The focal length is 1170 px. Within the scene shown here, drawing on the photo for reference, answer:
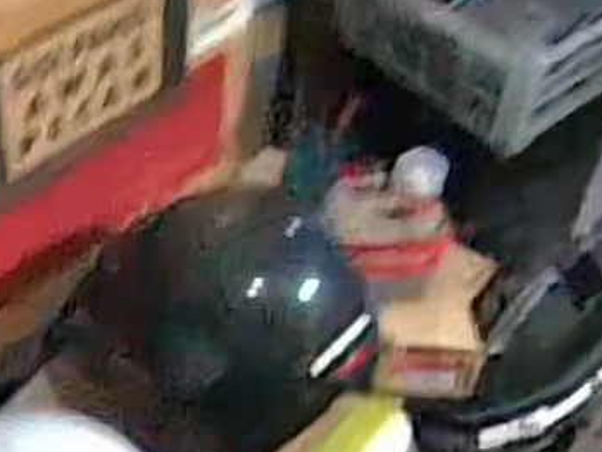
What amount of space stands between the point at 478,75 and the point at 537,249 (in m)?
0.33

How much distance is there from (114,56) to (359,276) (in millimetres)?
330

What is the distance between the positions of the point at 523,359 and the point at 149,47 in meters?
0.54

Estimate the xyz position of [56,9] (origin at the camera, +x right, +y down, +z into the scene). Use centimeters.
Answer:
(-21.5, -19.0, 100.6)

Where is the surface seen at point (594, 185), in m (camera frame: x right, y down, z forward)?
(0.364, -0.053, 1.554)

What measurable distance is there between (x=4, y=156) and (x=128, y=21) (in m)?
0.18

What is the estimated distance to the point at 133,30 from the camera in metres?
1.08

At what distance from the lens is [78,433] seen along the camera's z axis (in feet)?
3.23

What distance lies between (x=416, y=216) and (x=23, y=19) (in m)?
0.45

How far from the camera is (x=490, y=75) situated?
1442mm

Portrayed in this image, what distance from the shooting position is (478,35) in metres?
1.40

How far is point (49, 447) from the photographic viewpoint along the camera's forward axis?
0.96 m

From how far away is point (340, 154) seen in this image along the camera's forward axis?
57.77 inches

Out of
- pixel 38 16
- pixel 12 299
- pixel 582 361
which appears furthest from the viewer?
pixel 582 361

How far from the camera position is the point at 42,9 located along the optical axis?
101.1 cm

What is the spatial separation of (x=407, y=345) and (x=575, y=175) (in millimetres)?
498

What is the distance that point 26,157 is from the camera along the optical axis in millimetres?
1114

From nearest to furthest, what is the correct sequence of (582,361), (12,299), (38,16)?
(38,16)
(12,299)
(582,361)

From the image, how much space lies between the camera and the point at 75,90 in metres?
1.09

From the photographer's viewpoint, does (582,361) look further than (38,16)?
Yes

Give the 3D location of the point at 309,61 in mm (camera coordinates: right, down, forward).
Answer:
(9, -197, 1407)
